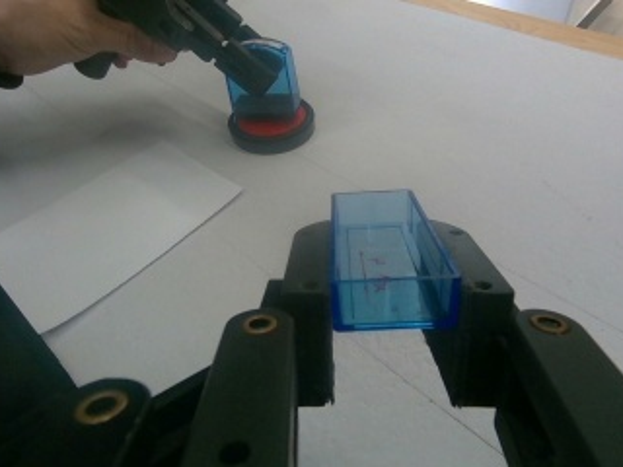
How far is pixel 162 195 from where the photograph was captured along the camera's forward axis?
302mm

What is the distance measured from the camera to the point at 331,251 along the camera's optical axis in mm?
92

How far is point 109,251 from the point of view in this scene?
10.62 inches

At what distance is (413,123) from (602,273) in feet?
0.58

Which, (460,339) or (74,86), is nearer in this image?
(460,339)

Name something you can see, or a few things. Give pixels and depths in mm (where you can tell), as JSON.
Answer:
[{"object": "stamp", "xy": [269, 78], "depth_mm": 294}, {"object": "blue cap", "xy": [388, 257]}]

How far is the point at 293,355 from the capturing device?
0.216 feet

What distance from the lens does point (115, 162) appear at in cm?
33.3

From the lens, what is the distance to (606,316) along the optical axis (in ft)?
0.68

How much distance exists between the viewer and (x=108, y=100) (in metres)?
0.40

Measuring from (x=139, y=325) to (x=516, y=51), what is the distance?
1.374 feet

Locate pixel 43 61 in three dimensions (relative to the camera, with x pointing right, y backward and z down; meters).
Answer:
(-0.190, -0.312, -0.123)

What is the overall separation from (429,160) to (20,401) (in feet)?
0.94

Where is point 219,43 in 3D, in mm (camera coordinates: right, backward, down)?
(-60, -281, -124)

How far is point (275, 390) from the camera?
0.06 m

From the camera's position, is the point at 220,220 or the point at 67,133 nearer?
the point at 220,220

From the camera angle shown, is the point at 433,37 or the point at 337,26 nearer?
the point at 433,37

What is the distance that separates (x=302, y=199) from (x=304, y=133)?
6.6 cm
